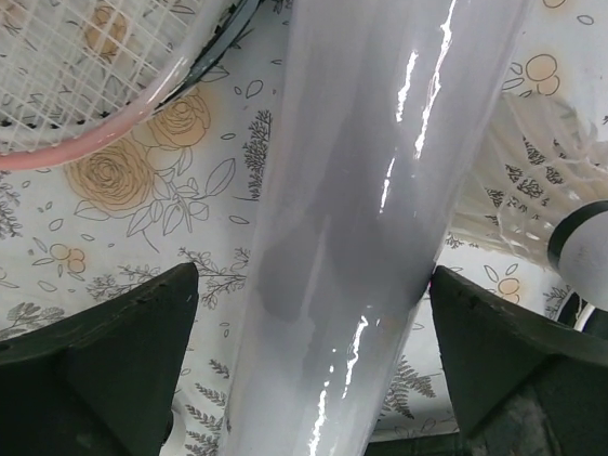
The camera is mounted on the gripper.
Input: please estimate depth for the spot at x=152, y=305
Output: 11.1 cm
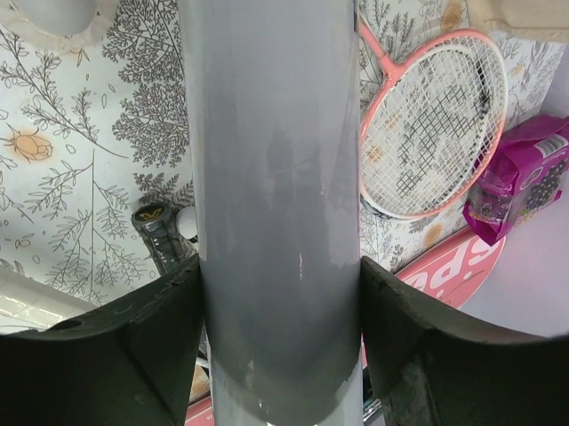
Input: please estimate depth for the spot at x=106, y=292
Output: 29.9 cm
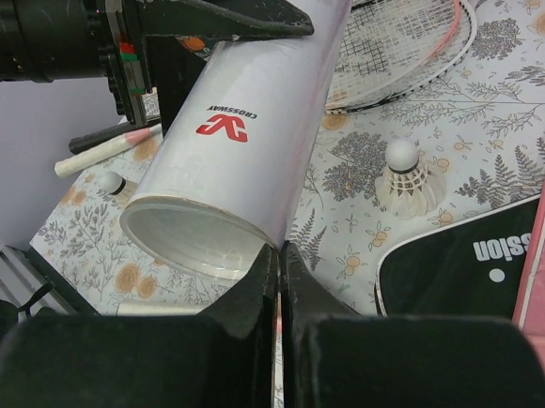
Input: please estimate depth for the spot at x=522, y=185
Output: 31.6 cm
